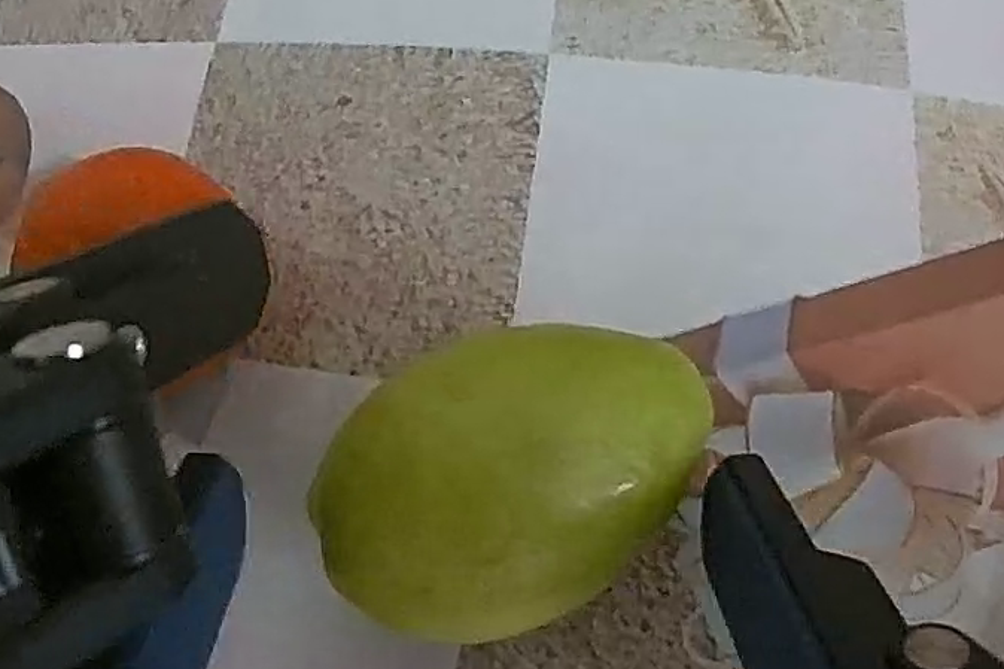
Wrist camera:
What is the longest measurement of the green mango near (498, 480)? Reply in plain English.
The object referred to as the green mango near (498, 480) is roughly 0.054 m long.
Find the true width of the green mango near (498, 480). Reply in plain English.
The green mango near (498, 480) measures 0.037 m across.
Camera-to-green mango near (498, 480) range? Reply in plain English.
The range from the camera to the green mango near (498, 480) is 0.105 m.
